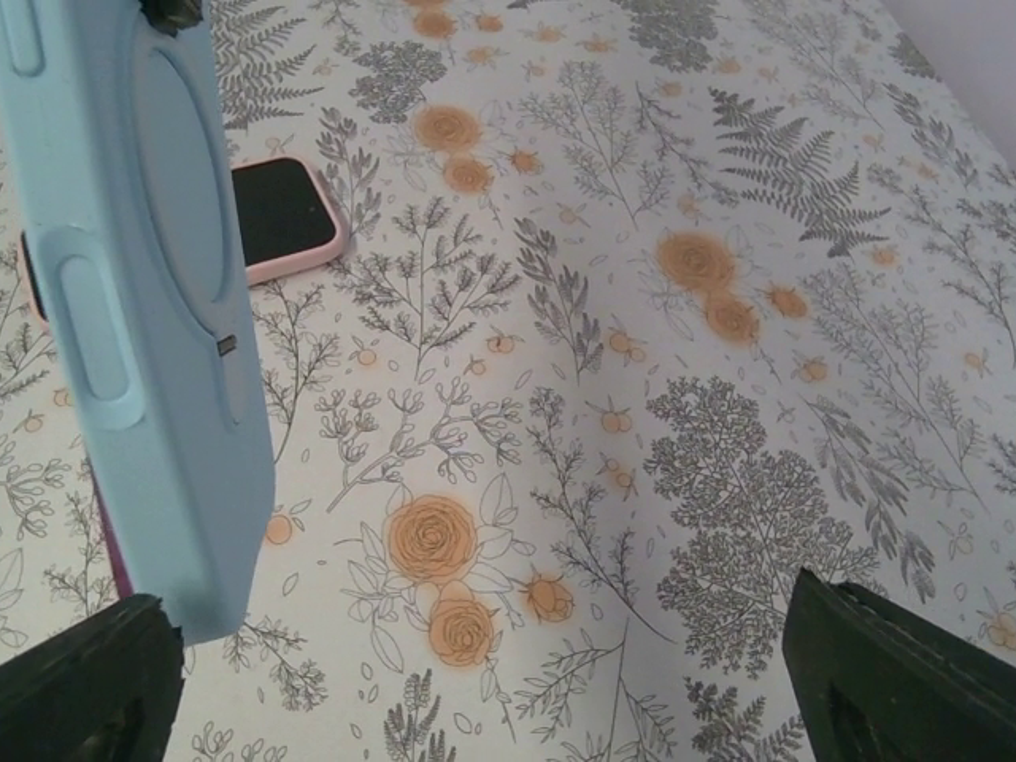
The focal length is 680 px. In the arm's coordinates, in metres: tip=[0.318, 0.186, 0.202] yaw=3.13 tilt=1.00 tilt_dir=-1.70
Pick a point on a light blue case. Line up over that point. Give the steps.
Light blue case: at (103, 86)
Spot straight below the gripper: (414, 735)
Offset right in the image ≈ -0.059 m
Offset up in the image ≈ 0.058 m
Image right, in the arm's axes = (cos(yaw), sin(yaw)) = (cos(3.13), sin(3.13)) = (-1.000, 0.012)
Image up, in the arm's axes = (-sin(yaw), cos(yaw)) = (-0.012, -1.000)
Move = offset right * image right + offset up * image up = -0.059 * (-1.000, 0.012) + 0.058 * (-0.012, -1.000) = (0.058, -0.059) m
Goal = tip + move = (0.318, 0.186) + (0.058, -0.059) = (0.376, 0.127) m
Distance to move = sqrt(0.058^2 + (-0.059)^2) = 0.083 m
Lined up before the move (within 0.02 m)? 0.083 >= 0.02, so no
